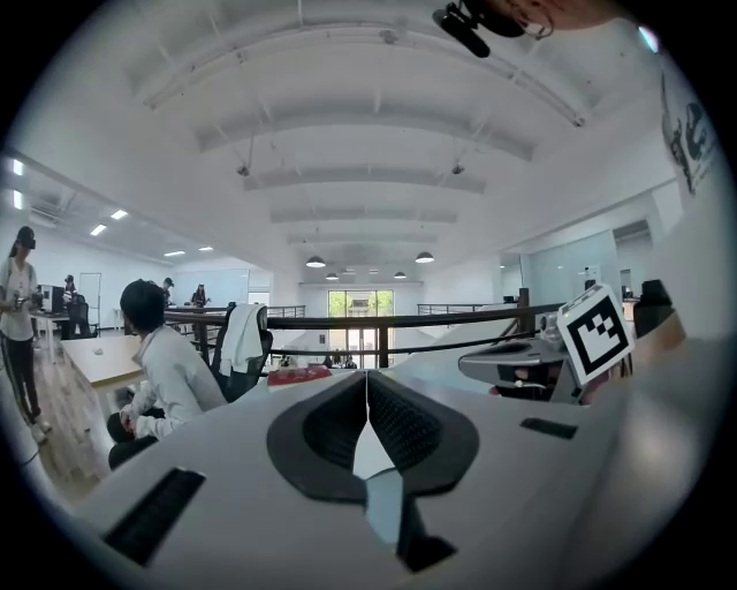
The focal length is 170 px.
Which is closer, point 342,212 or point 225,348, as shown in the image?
point 225,348

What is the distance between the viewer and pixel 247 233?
3.786 meters

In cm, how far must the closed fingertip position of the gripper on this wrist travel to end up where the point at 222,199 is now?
446.0

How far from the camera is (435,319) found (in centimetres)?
120.4

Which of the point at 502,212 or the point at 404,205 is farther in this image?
the point at 404,205

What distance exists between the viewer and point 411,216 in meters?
5.070

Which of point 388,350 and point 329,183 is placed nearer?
point 388,350

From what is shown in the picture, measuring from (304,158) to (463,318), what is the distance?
3836mm

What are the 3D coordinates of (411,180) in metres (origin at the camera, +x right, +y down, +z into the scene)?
(1.034, -2.488, 3.484)

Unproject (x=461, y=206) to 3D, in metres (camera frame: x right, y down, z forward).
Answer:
(2.895, -2.534, 4.601)

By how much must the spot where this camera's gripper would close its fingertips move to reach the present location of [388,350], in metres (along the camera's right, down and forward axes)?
(0.149, 0.370, 1.051)

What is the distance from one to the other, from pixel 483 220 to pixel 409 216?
85.19 inches

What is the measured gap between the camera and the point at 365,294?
21.313 ft

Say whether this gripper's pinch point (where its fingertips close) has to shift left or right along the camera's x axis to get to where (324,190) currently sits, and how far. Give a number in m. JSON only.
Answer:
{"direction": "left", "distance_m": 1.065}

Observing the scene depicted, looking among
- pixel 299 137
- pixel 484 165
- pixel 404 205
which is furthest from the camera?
pixel 404 205

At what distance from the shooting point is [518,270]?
439.9cm

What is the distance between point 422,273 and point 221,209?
22.139 feet

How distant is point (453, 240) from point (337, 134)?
4.824 meters

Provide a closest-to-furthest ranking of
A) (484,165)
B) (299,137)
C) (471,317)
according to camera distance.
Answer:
(471,317), (299,137), (484,165)

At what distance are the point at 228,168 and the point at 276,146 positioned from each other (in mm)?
1108

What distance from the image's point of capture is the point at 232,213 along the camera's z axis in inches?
123.75

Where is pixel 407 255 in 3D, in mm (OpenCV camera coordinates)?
(1647, -1400, 6787)

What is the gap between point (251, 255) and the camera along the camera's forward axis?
4.100 m

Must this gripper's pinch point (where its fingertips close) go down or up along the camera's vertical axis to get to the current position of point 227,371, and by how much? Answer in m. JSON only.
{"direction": "down", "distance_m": 0.448}

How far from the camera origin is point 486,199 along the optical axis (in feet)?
12.393

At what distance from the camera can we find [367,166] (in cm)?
324.9

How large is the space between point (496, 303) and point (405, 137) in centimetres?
445.9
